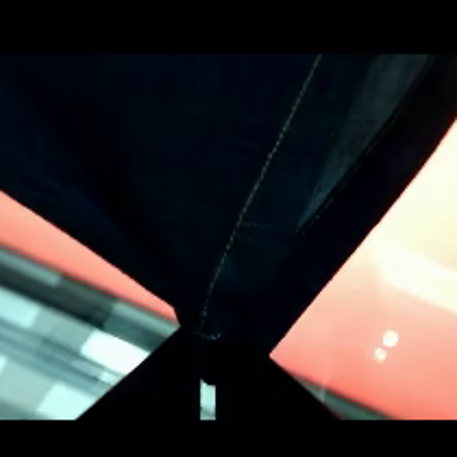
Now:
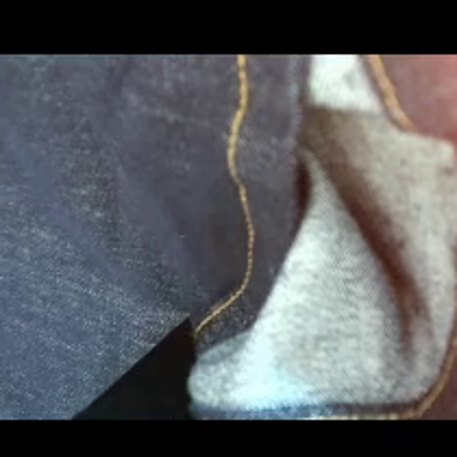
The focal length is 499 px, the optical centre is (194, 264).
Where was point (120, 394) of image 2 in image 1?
on the gripper
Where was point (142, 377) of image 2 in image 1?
on the gripper
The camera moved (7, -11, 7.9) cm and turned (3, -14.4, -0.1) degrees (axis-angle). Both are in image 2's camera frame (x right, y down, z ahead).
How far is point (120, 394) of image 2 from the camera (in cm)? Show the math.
In image 1: it moves with the camera, so can't triangulate
Depth ≈ 10.9 cm
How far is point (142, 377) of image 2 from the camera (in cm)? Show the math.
In image 1: it moves with the camera, so can't triangulate
Depth ≈ 11.7 cm
